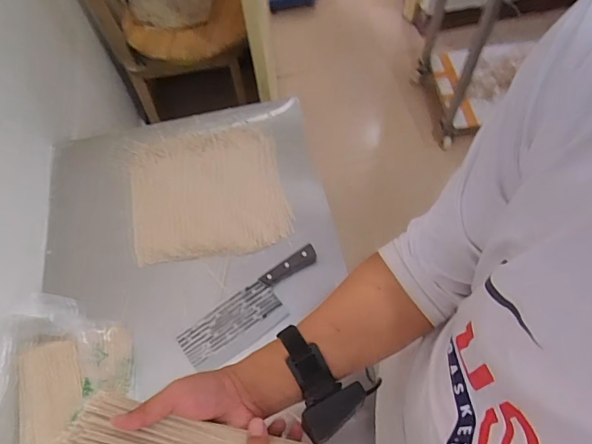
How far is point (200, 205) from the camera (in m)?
0.90
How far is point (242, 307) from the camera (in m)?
0.78
